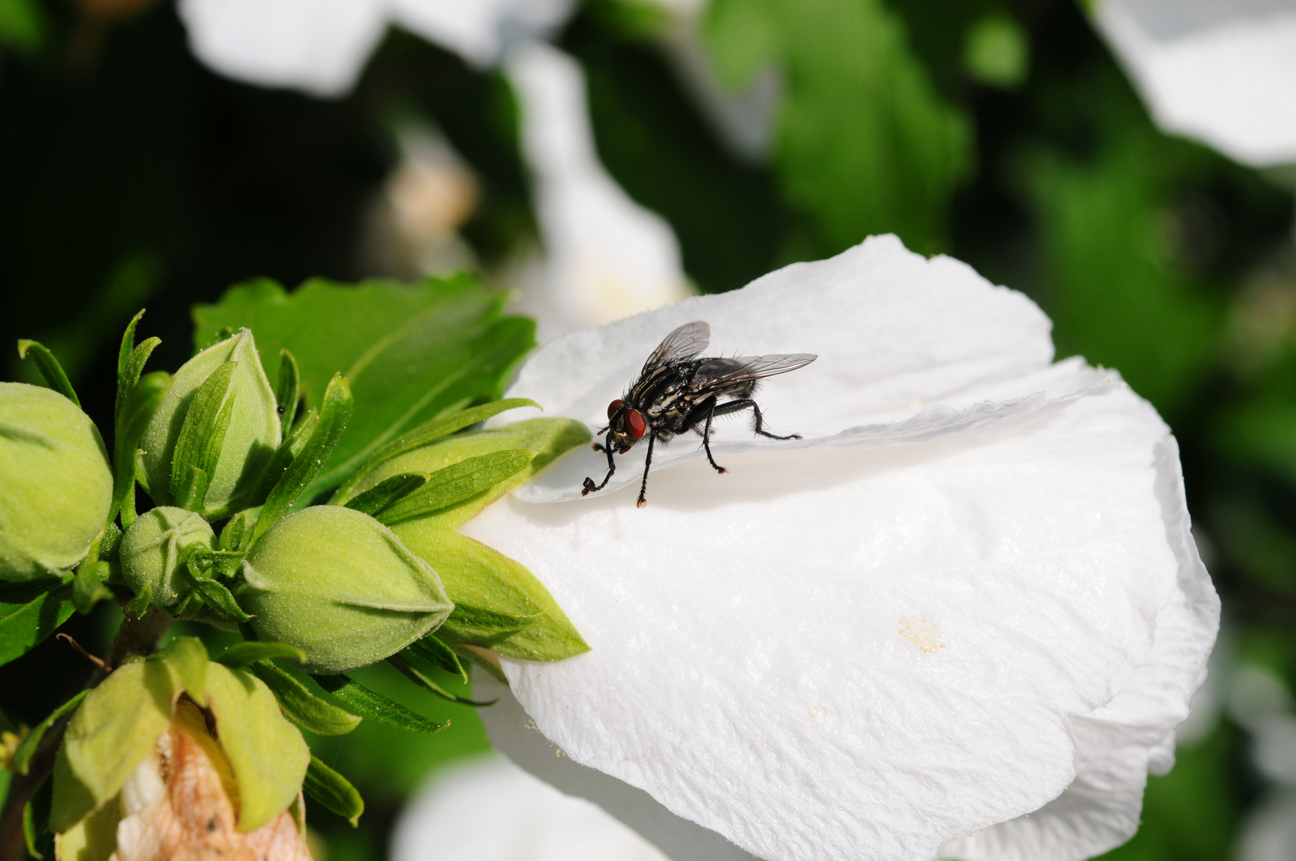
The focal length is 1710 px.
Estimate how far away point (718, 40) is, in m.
0.167
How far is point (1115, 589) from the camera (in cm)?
10.0
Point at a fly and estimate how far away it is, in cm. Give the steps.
Pixel: (687, 399)
Opposite edges: (594, 447), (811, 354)
Size in the image = √((811 - 594)² + (447 - 354)²) = 236 px
Physical size ≈ 1.5 cm
Distance from the camera = focal length × physical size / size in the image = 1710 × 1.5 / 236 = 10.9 cm
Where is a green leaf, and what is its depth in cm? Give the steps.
Pixel: (382, 350)
Opposite edges: (196, 335), (517, 360)
Size in the image = √((517 - 196)² + (360 - 335)²) = 322 px
Physical size ≈ 2.3 cm
Distance from the camera = focal length × physical size / size in the image = 1710 × 2.3 / 322 = 12.2 cm
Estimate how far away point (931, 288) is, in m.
0.106
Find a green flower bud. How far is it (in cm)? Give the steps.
Pixel: (339, 589)
Opposite edges: (245, 568), (447, 612)
Size in the image = √((447 - 245)² + (612 - 568)²) = 207 px
Physical size ≈ 1.2 cm
Distance from the camera = focal length × physical size / size in the image = 1710 × 1.2 / 207 = 9.9 cm
